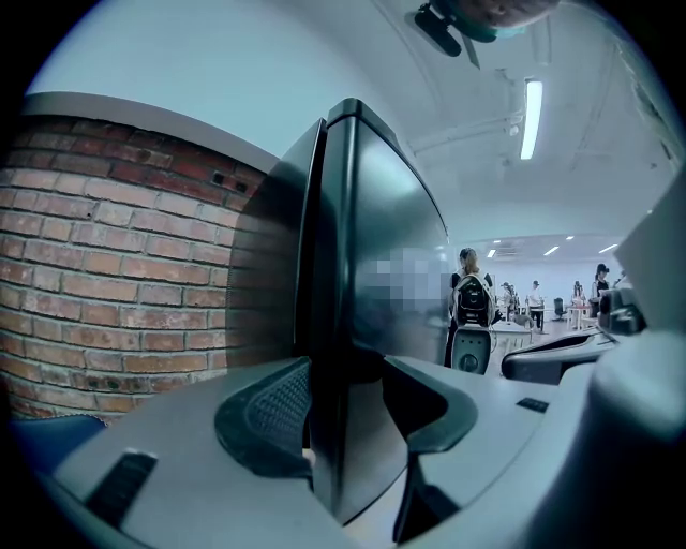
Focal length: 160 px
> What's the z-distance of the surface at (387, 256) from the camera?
10.9 cm
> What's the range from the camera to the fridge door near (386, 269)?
10.8 cm
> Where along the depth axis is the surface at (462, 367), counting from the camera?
106.1 cm
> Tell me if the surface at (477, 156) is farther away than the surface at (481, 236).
no
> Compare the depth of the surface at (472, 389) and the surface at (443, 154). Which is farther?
the surface at (443, 154)
